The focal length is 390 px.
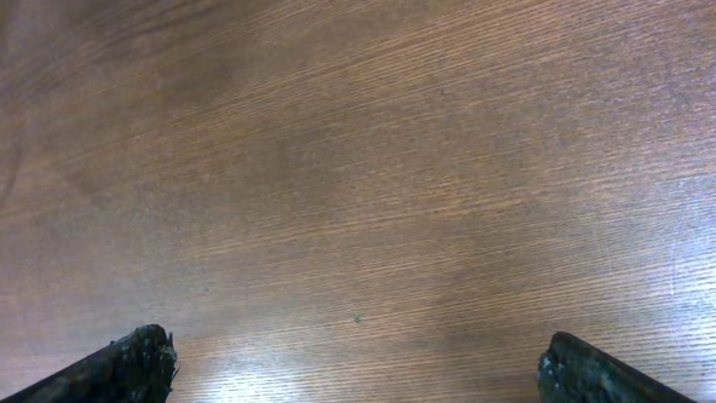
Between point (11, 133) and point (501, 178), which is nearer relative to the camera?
point (501, 178)

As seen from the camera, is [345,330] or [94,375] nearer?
[94,375]

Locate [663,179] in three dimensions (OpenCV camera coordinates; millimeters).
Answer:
(162, -12, 204)

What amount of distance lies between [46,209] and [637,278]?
45.0 cm

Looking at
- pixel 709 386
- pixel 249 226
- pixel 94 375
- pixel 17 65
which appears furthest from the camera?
pixel 17 65

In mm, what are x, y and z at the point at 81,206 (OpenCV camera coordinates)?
(-235, 4, 333)

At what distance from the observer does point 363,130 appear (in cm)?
25.4

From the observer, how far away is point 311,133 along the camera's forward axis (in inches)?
10.42

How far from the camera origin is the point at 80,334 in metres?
0.338

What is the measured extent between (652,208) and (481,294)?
10.2 centimetres

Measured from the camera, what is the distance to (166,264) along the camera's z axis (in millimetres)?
307

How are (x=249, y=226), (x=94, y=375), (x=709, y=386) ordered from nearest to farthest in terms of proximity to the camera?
(x=94, y=375), (x=709, y=386), (x=249, y=226)

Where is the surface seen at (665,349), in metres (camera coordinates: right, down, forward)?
(0.165, 0.079, 0.207)

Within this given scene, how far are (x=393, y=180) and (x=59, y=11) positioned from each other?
32.5 centimetres

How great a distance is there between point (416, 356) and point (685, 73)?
0.709ft

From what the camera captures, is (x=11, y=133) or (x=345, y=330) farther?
(x=11, y=133)

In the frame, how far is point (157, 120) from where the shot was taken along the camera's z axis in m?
0.305

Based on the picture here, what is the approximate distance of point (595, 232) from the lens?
215mm

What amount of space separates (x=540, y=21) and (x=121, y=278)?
1.164ft

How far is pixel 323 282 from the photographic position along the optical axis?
265 millimetres

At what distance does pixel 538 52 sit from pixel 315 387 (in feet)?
0.837

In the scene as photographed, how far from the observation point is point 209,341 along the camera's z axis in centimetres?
29.6

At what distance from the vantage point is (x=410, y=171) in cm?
24.5
